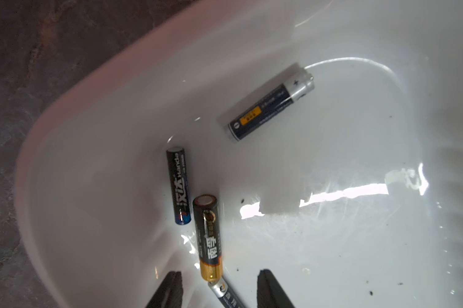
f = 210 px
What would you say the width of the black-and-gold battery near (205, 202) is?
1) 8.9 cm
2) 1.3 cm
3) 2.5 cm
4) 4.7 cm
2
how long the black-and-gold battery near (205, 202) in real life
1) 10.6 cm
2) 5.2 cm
2
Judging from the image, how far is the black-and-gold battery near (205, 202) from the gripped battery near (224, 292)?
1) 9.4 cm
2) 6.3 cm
2
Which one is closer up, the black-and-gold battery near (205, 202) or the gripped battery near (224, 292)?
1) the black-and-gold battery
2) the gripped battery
1
